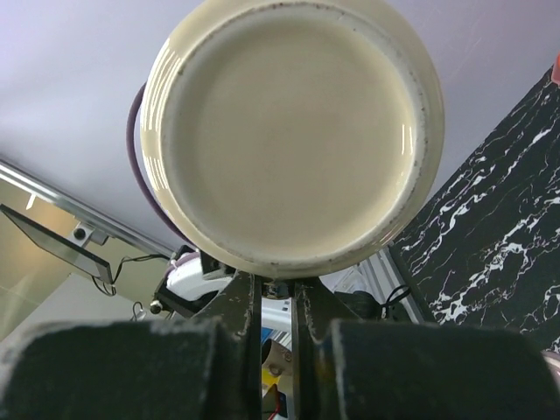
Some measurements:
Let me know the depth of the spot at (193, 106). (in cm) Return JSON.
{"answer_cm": 8.7}

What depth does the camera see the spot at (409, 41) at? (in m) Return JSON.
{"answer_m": 0.090}

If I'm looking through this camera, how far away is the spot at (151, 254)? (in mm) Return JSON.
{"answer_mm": 792}

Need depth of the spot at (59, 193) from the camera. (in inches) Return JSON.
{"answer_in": 28.9}

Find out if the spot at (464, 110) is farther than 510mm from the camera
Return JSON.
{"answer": true}

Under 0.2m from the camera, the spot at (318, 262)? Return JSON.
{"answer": true}

